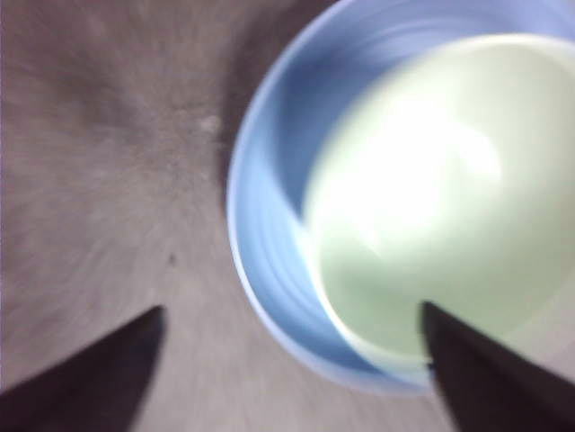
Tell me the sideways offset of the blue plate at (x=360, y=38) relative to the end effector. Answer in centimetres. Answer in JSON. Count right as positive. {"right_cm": 3}
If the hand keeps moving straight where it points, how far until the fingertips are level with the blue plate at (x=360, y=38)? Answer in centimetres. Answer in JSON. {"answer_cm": 10}
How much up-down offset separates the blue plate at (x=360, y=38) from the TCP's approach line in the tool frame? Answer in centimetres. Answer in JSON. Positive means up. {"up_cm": 8}
